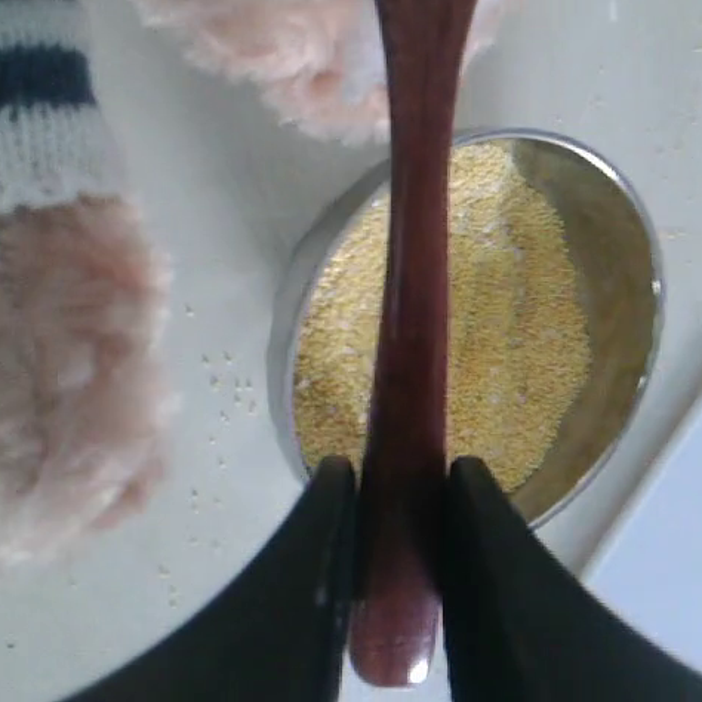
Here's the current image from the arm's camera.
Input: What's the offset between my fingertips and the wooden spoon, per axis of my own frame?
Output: right 0.4 centimetres, then up 7.4 centimetres, then forward 0.8 centimetres
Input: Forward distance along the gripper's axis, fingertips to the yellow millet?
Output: 14.1 centimetres
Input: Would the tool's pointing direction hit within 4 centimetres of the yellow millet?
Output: no
